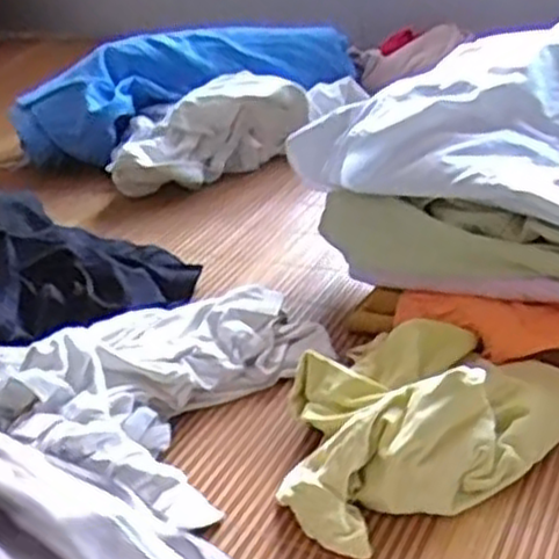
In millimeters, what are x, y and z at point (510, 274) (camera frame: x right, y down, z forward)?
(179, -4, 645)

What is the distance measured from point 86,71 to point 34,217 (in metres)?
0.344

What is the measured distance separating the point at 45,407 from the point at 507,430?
0.333 meters

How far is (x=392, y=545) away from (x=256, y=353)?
0.705 ft

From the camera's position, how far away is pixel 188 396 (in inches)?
26.40

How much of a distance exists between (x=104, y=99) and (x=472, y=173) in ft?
2.077

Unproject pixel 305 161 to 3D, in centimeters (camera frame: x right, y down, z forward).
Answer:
(2.5, -11.0, 80.1)

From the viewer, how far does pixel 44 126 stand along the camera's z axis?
116.7cm

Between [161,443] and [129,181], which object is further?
[129,181]

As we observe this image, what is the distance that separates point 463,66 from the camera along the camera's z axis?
0.798 m

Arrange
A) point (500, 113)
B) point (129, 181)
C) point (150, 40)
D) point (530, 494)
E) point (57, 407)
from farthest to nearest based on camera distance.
point (150, 40)
point (129, 181)
point (500, 113)
point (57, 407)
point (530, 494)

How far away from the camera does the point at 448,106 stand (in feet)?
2.339

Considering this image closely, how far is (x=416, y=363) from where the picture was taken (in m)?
0.620

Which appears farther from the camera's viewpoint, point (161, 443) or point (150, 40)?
point (150, 40)

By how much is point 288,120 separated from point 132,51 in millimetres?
249

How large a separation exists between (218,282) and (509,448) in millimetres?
389

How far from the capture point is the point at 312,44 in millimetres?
1233

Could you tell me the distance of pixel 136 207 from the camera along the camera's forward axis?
41.24 inches

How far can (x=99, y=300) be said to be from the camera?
0.803 meters

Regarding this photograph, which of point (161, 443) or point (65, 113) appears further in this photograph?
point (65, 113)

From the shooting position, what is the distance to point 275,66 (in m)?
1.219

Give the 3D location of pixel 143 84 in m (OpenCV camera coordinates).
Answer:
(-0.182, -0.262, 1.166)

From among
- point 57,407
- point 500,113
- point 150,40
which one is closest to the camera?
point 57,407
